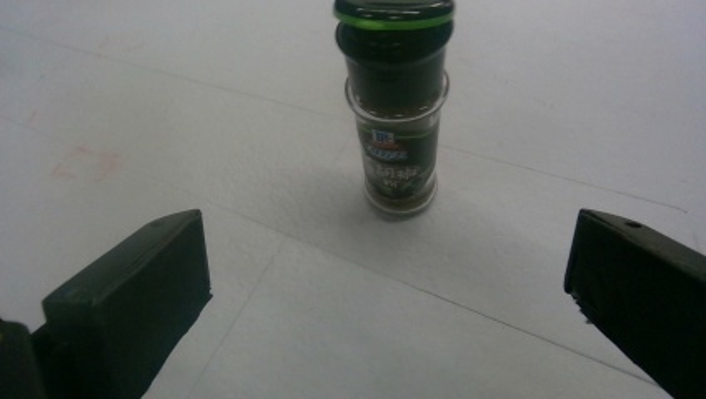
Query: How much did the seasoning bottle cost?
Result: I can't tell its price from the photo.
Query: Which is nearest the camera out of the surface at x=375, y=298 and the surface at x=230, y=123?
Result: The surface at x=375, y=298
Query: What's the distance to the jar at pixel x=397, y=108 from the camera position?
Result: 13.8 cm
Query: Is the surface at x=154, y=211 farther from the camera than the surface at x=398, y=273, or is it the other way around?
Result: The surface at x=154, y=211
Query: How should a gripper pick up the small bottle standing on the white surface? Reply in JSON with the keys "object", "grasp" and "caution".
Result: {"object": "small clear bottle with a dark label", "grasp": "close the jaws gently around the sides of the body and keep it upright", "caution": "avoid squeezing hard or knocking it over, as it may be breakable"}
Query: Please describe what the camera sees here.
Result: A small seasoning bottle with a dark label and a green band near its top stands on a white surface marked with thin lines. Two dark gripper fingers reach in from the lower left and lower right, with nothing held between them. There are also some faint reddish marks on the surface at the left.
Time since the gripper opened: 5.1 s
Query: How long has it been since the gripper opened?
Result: 5.1 seconds
